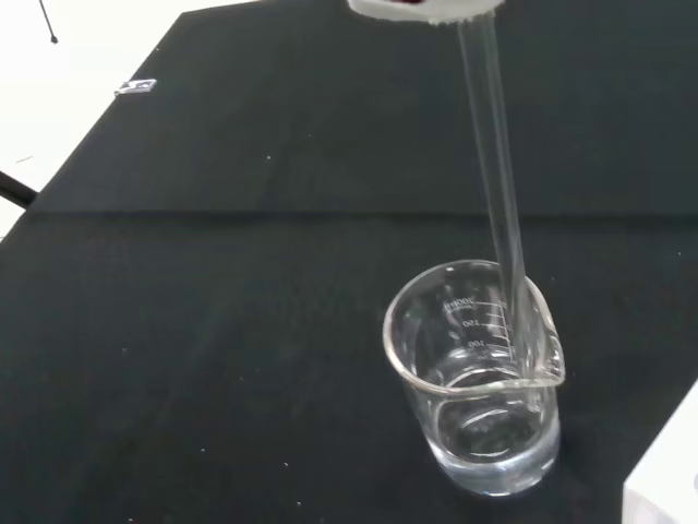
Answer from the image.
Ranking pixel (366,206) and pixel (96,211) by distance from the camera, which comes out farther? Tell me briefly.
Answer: Pixel (96,211) is the farther one.
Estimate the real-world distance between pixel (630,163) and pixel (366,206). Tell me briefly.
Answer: The distance is about 7.0 inches.
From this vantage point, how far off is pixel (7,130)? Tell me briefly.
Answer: It's 91.7 inches away.
